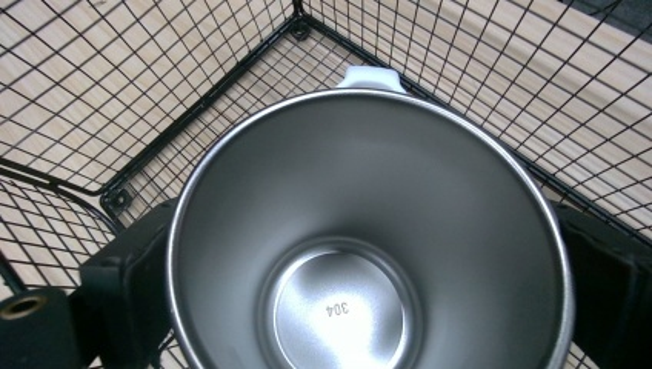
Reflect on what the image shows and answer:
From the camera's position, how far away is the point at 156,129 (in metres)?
0.23

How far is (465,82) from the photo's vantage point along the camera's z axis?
22.9 cm

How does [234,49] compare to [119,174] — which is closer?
[119,174]

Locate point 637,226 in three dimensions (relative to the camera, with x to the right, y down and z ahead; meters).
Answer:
(0.180, 0.025, 0.191)

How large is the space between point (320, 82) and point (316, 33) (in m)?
0.05

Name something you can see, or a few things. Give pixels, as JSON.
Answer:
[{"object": "steel cup", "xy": [362, 231]}]

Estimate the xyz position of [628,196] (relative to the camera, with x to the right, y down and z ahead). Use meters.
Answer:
(0.171, 0.007, 0.187)

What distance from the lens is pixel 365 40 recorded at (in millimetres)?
240

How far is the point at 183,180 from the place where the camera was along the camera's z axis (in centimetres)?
22.9

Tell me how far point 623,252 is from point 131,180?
255 mm

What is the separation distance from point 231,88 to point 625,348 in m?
0.25

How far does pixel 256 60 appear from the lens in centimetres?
25.5

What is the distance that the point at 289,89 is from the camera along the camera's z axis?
244mm

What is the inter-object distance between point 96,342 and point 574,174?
9.60 inches

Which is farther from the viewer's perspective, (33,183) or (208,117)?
(208,117)

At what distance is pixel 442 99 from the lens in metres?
0.23

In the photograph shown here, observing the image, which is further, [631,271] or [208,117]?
[208,117]

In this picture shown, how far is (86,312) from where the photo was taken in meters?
0.06
